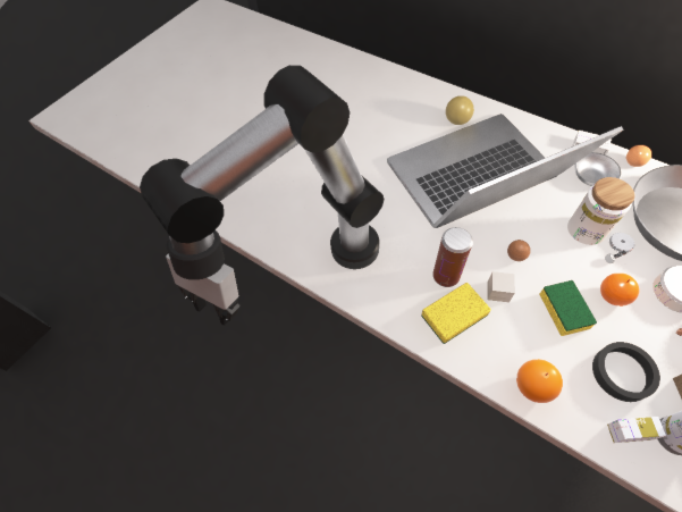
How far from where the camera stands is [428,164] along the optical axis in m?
1.013

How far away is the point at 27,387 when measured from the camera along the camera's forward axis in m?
1.562

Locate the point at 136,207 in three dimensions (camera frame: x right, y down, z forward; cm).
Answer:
(-89.0, -21.3, 195.5)

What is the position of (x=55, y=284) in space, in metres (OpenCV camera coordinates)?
(-1.129, 0.112, 1.774)

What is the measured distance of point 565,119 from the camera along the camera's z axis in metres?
1.293

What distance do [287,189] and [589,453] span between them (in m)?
0.759

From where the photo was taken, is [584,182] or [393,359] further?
[393,359]

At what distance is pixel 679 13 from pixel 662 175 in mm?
357

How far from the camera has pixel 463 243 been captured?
75.6 cm

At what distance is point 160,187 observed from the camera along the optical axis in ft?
1.792

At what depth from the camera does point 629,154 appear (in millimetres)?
973

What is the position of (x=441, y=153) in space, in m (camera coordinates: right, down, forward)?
(0.233, -0.236, 1.027)

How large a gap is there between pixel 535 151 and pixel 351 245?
502mm

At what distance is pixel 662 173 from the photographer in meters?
0.936

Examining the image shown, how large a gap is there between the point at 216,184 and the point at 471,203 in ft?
1.601

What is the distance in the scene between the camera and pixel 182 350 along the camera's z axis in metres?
1.601

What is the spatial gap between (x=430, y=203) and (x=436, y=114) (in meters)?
0.293

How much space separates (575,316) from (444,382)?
2.541ft

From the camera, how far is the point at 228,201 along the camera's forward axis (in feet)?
3.295
